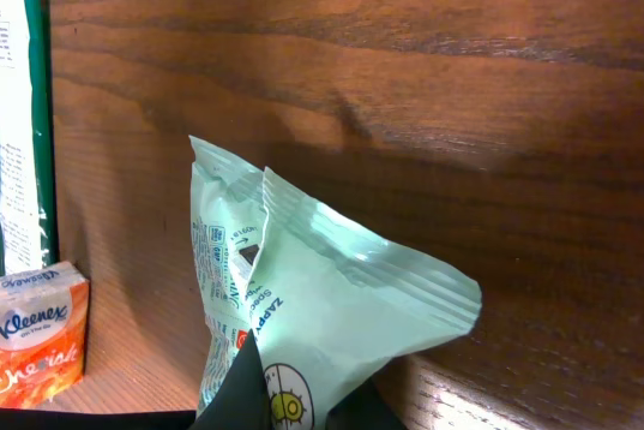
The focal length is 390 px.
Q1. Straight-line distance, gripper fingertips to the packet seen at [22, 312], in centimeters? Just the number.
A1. 15.3

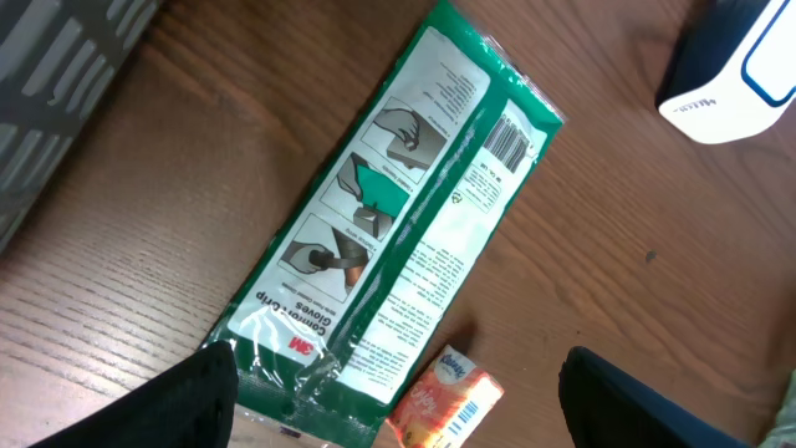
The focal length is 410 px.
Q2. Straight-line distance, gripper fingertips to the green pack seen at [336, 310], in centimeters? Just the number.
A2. 17.8

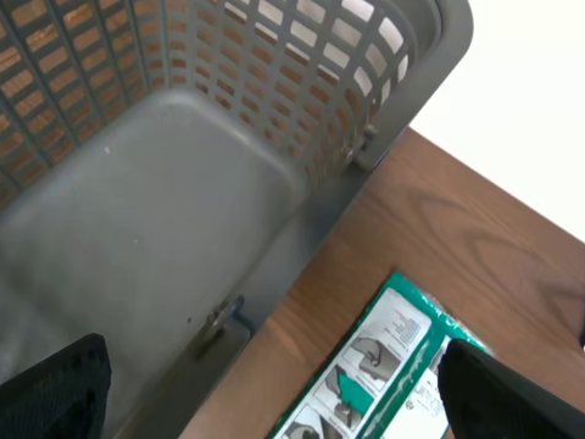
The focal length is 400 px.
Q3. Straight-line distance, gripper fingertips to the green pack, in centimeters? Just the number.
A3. 34.3

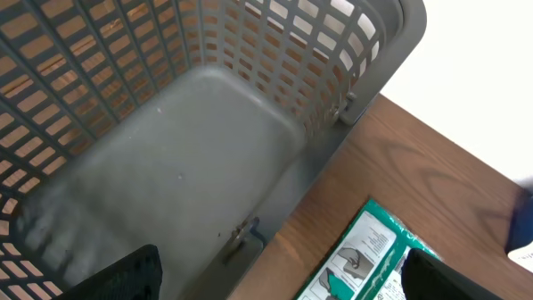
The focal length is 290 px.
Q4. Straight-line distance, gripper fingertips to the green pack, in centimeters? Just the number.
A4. 34.3

